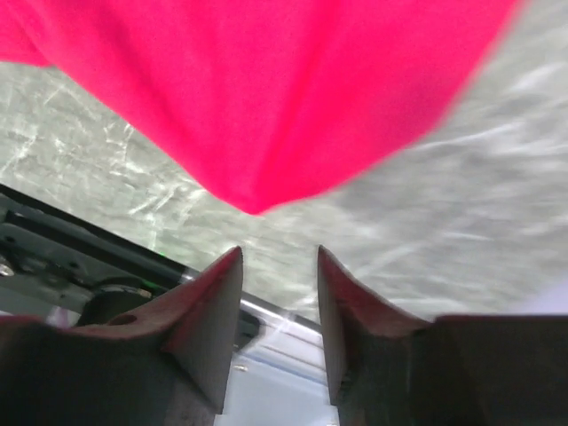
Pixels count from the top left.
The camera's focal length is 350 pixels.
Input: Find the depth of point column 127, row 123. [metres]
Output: about 0.186m
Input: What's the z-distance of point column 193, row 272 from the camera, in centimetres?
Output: about 25.9cm
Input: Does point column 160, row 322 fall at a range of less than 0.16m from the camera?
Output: yes
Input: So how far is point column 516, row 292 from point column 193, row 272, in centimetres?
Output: about 25.0cm
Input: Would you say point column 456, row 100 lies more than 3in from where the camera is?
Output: yes
